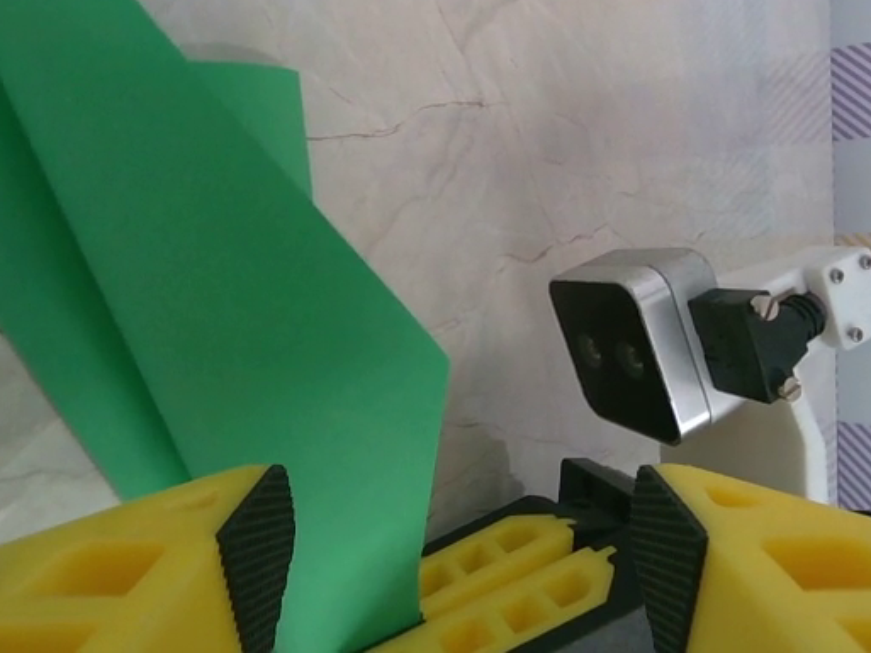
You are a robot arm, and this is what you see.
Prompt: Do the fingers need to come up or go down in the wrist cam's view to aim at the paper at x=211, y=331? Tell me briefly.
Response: Shift up.

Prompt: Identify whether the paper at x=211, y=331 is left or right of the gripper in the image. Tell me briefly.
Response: That's left.

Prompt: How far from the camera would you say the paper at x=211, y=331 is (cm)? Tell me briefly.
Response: Approximately 11 cm.

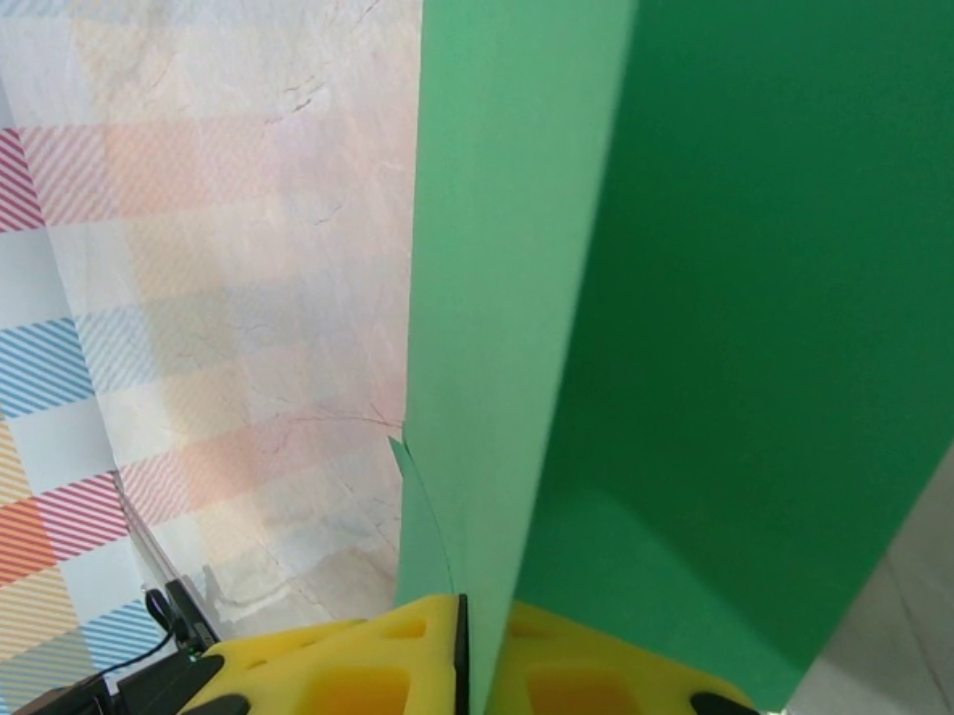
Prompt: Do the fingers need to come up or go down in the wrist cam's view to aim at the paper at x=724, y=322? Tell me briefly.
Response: Shift up.

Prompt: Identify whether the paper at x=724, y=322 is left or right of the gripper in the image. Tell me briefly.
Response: That's right.

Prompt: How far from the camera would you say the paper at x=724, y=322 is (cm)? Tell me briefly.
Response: Approximately 8 cm.

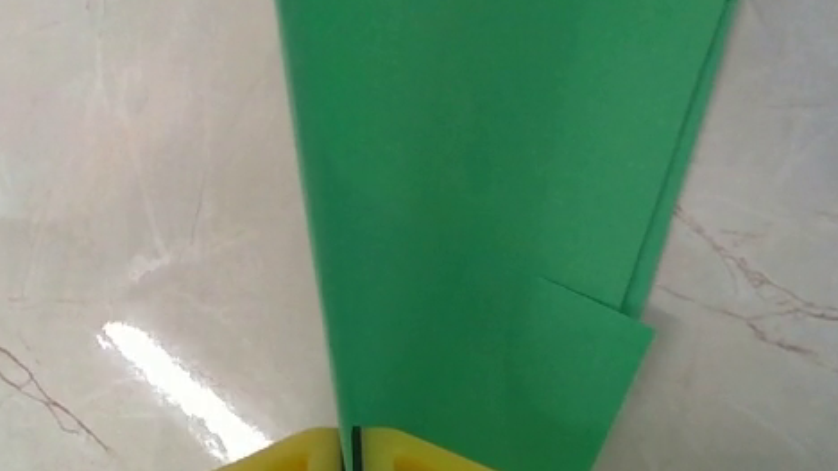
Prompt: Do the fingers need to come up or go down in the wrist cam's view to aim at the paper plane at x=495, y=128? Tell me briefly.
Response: Shift up.

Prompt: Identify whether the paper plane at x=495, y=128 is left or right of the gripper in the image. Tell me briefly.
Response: That's right.

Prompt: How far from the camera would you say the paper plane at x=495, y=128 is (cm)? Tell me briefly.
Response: Approximately 10 cm.

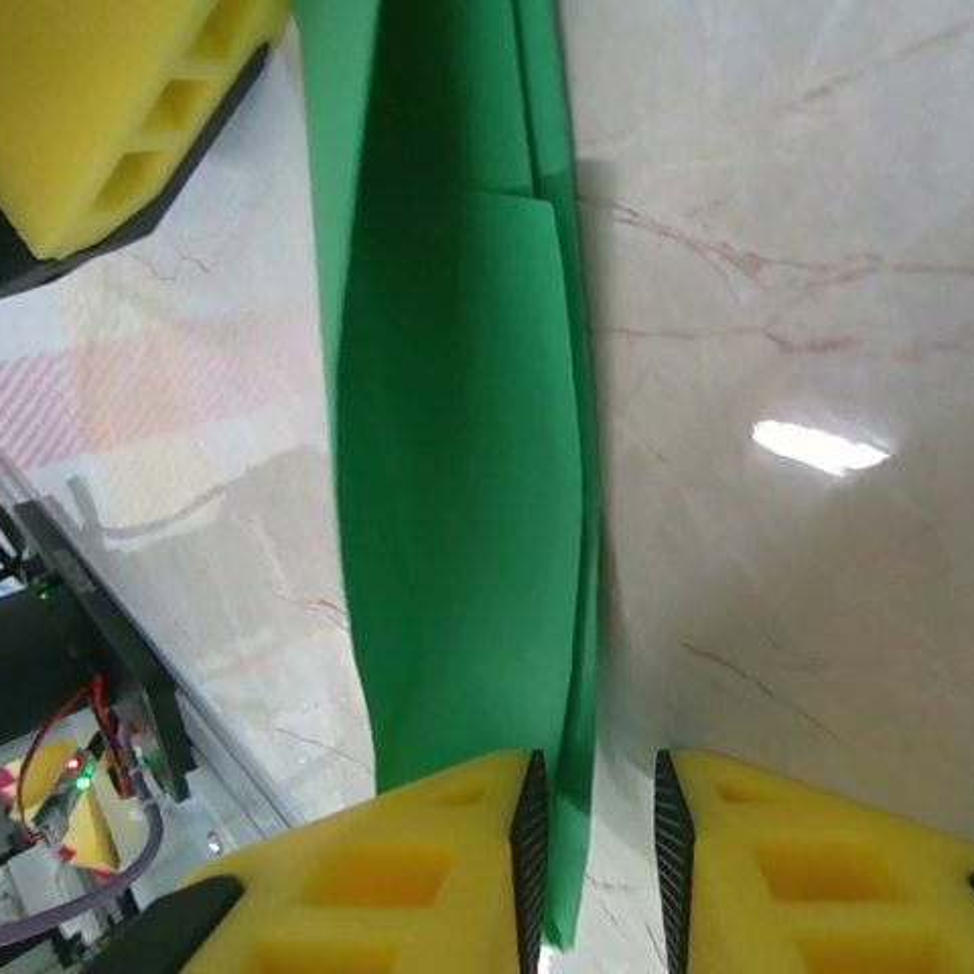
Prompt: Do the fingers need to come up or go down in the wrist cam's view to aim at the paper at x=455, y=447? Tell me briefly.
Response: Shift up.

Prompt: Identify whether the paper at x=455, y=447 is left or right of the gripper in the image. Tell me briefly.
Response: That's left.

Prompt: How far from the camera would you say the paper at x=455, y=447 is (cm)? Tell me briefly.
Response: Approximately 10 cm.

